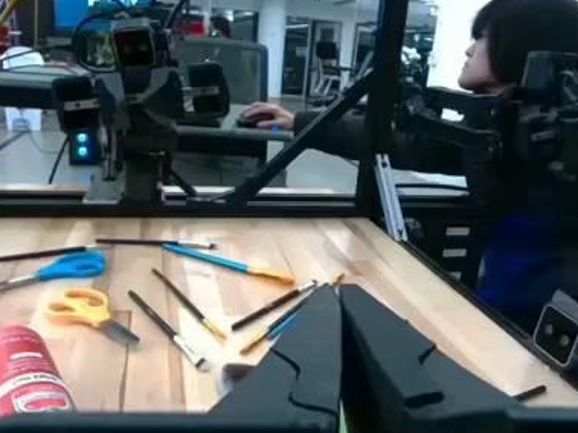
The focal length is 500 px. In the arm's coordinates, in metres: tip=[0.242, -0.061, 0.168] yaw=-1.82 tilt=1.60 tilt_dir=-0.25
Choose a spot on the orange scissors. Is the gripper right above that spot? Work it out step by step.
Orange scissors: at (78, 307)
Going straight down, the gripper lands: below the image
Error right in the image: about -0.192 m
Error up in the image: about 0.314 m
Image right, in the arm's axes = (cos(yaw), sin(yaw)) = (cos(-1.82), sin(-1.82)) = (-0.247, -0.969)
Image up, in the arm's axes = (-sin(yaw), cos(yaw)) = (0.969, -0.247)
Move = error right * image right + error up * image up = -0.192 * (-0.247, -0.969) + 0.314 * (0.969, -0.247) = (0.352, 0.108) m
Goal = tip + move = (0.242, -0.061) + (0.352, 0.108) = (0.594, 0.047) m
Length of the move = sqrt(0.352^2 + 0.108^2) = 0.368 m
Lined up (within 0.02 m)? 0.368 >= 0.02, so no
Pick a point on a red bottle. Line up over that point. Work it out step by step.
Red bottle: at (17, 381)
Going straight down, the gripper lands: below the image
Error right in the image: about -0.159 m
Error up in the image: about 0.146 m
Image right, in the arm's axes = (cos(yaw), sin(yaw)) = (cos(-1.82), sin(-1.82)) = (-0.247, -0.969)
Image up, in the arm's axes = (-sin(yaw), cos(yaw)) = (0.969, -0.247)
Move = error right * image right + error up * image up = -0.159 * (-0.247, -0.969) + 0.146 * (0.969, -0.247) = (0.181, 0.118) m
Goal = tip + move = (0.242, -0.061) + (0.181, 0.118) = (0.423, 0.057) m
Length of the move = sqrt(0.181^2 + 0.118^2) = 0.216 m
Lined up before the move (within 0.02 m)? 0.216 >= 0.02, so no
